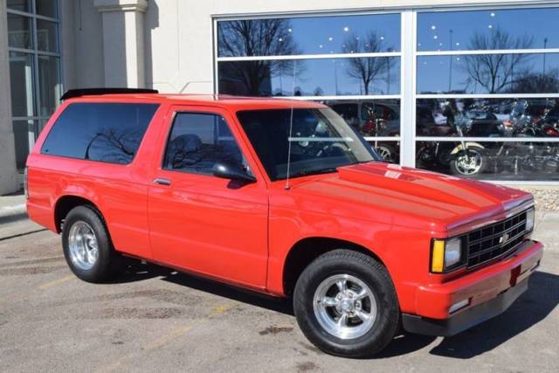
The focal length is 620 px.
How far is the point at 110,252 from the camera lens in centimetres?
583

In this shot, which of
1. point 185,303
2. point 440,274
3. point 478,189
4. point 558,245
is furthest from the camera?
point 558,245

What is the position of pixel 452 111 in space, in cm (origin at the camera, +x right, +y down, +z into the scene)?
(342, -148, 1215)

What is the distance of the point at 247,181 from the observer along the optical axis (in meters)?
4.61

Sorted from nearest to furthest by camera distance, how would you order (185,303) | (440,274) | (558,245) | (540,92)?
1. (440,274)
2. (185,303)
3. (558,245)
4. (540,92)

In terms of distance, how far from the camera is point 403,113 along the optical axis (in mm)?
12281

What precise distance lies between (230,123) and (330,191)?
1034 mm

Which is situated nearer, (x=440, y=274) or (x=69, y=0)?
(x=440, y=274)

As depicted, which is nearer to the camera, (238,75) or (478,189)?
(478,189)

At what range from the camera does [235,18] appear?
12992 millimetres

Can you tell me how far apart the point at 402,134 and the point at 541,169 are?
2.73m

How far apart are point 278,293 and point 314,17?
30.1 feet

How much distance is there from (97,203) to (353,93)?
25.8ft

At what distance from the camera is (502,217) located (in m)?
4.32

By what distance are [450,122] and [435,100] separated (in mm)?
538

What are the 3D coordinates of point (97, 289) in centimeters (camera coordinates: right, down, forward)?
(-174, 99, 589)

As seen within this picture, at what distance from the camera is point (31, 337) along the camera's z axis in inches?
185

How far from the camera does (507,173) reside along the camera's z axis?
12.1m

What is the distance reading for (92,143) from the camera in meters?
5.91

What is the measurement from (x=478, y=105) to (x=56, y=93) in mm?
9052

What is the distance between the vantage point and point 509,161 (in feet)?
39.6

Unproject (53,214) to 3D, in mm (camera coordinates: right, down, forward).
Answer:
(-2277, 282, 6215)

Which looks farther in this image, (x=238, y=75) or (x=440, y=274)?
(x=238, y=75)
